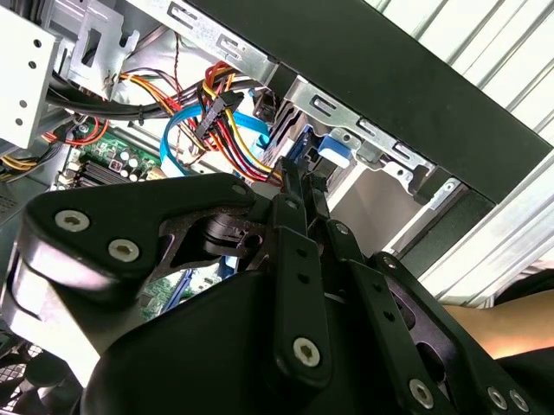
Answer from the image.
**Need depth of pixel (57,91) from the camera. Use cm. Leave out the unit.**
21.3

**Need depth of pixel (384,161) from the camera. Use cm. Leave out the unit.**
18.5

**Need depth of pixel (228,314) from the camera. Use cm. Leave out the unit.**
7.3

**Need depth of pixel (498,386) from the camera. Use cm. Leave out the unit.**
8.2

